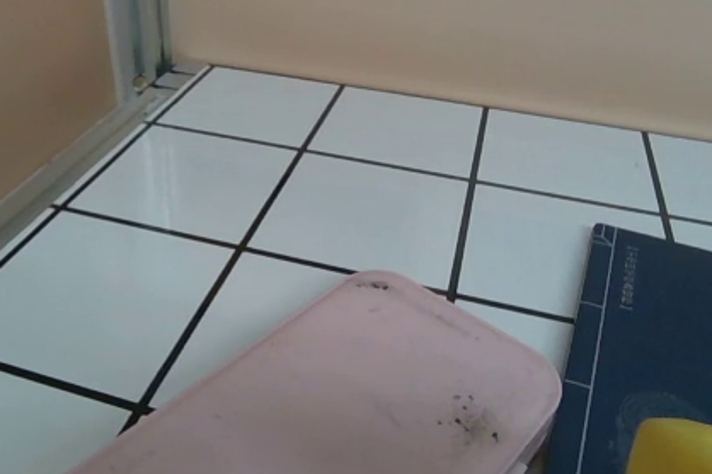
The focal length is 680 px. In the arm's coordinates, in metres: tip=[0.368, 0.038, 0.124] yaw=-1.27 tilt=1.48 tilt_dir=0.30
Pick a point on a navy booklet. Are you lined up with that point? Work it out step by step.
Navy booklet: at (702, 387)
Going straight down, the gripper lands: below the picture
Error right in the picture ≈ 0.148 m
Error up in the picture ≈ 0.107 m
Picture right, in the arm's axes = (cos(yaw), sin(yaw)) = (cos(-1.27), sin(-1.27)) = (0.296, -0.955)
Picture up, in the arm's axes = (-sin(yaw), cos(yaw)) = (0.955, 0.296)
Move = error right × picture right + error up × picture up = 0.148 × (0.296, -0.955) + 0.107 × (0.955, 0.296) = (0.146, -0.110) m
Goal = tip + move = (0.368, 0.038) + (0.146, -0.110) = (0.514, -0.072) m
Length of the move = √(0.146² + (-0.110)²) = 0.183 m
Lined up (within 0.02 m)? 0.183 ≥ 0.02, so no
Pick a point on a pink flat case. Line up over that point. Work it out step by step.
Pink flat case: at (310, 456)
Going straight down, the gripper lands: below the picture
Error right in the picture ≈ 0.006 m
Error up in the picture ≈ 0.063 m
Picture right, in the arm's axes = (cos(yaw), sin(yaw)) = (cos(-1.27), sin(-1.27)) = (0.296, -0.955)
Picture up, in the arm's axes = (-sin(yaw), cos(yaw)) = (0.955, 0.296)
Move = error right × picture right + error up × picture up = 0.006 × (0.296, -0.955) + 0.063 × (0.955, 0.296) = (0.062, 0.013) m
Goal = tip + move = (0.368, 0.038) + (0.062, 0.013) = (0.430, 0.051) m
Length of the move = √(0.062² + 0.013²) = 0.063 m
Already lined up (within 0.02 m)? 0.063 ≥ 0.02, so no
